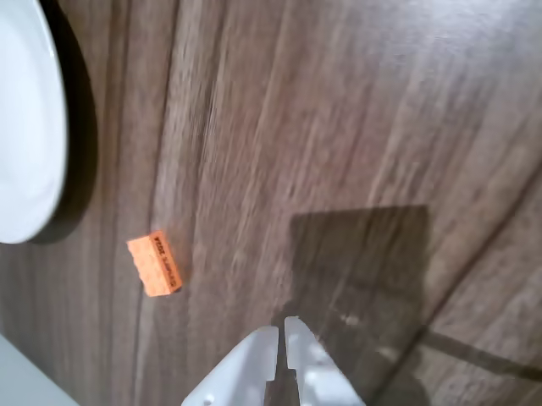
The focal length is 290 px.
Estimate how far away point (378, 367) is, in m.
0.13
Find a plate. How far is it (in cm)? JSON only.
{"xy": [25, 127], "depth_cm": 19.7}
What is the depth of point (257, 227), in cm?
14.0
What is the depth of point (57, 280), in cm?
23.9
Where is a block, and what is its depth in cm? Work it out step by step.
Location: (154, 263)
Edges: (144, 236), (167, 294)
Size in pixels = sqrt((167 - 144)^2 + (294 - 236)^2) = 62 px
Real size ≈ 3.5 cm
Distance = focal length * real size / size in pixels = 290 * 3.5 / 62 = 16.4 cm
